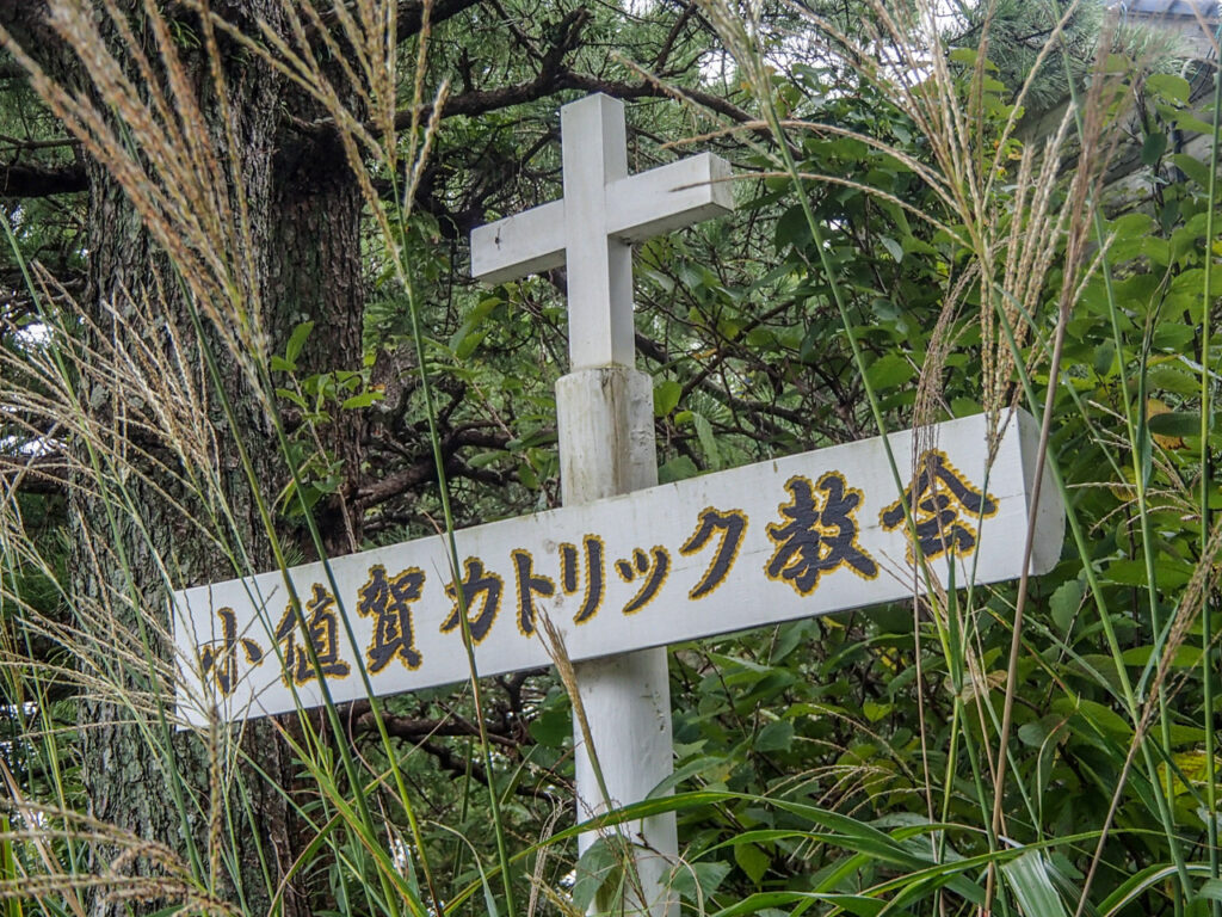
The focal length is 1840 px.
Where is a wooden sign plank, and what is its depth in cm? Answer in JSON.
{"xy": [625, 571], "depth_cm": 226.2}
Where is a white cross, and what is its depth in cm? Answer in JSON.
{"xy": [600, 226], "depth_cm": 248.9}
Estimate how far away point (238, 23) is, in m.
3.13
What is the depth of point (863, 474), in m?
2.13
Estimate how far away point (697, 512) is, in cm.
222.7
